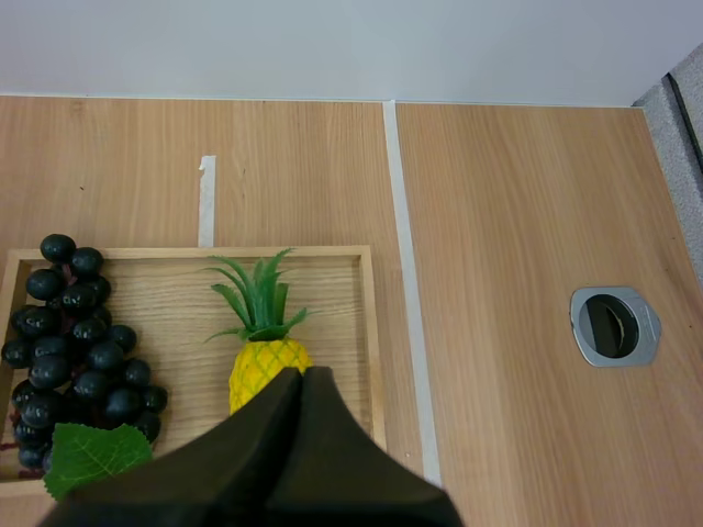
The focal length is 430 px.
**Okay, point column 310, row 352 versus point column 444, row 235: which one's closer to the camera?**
Looks like point column 310, row 352.

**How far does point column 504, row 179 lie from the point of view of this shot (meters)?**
Approximately 0.392 m.

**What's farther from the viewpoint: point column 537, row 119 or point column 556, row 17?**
Point column 537, row 119 is the more distant one.

